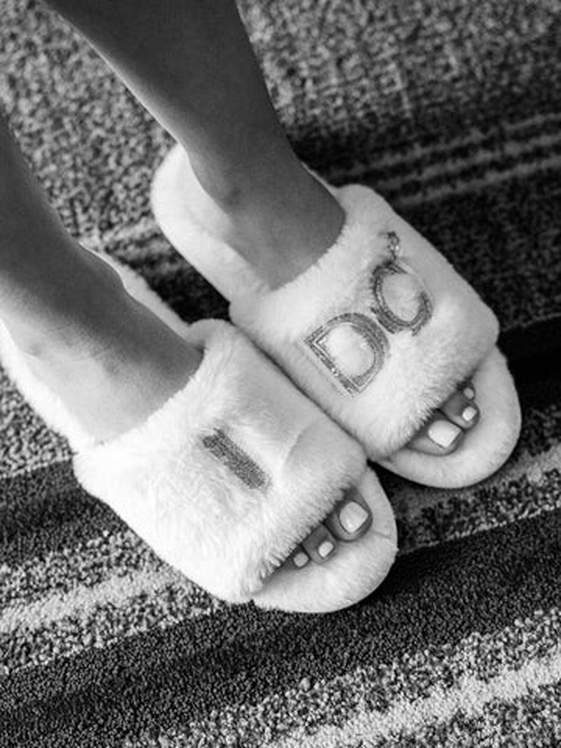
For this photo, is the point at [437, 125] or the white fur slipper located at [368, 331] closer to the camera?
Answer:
The white fur slipper located at [368, 331] is the nearer one.
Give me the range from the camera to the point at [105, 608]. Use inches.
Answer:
About 26.5 in.
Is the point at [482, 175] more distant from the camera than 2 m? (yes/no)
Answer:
no
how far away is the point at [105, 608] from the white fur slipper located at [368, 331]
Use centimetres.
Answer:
Best guess: 20.4 cm.
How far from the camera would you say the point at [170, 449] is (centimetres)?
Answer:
Depth: 61.4 cm.
